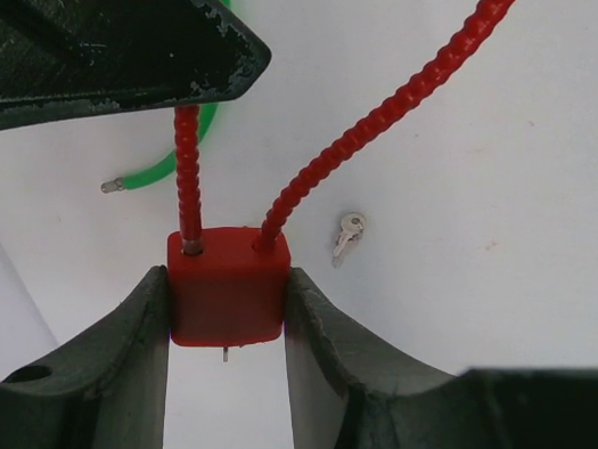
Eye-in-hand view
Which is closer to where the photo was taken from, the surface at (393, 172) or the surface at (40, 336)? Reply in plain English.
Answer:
That's the surface at (393, 172).
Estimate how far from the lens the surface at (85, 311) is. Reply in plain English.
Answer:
That's 571 mm.
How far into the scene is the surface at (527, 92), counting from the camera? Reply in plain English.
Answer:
Close to 233 mm.
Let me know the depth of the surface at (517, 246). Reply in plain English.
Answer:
Approximately 273 mm.
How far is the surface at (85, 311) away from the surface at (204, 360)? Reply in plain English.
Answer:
Close to 185 mm.
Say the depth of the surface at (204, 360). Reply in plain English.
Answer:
It's about 490 mm away.
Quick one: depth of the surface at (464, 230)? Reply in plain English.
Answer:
283 mm or so.
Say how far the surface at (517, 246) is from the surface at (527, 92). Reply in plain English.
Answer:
Roughly 82 mm.
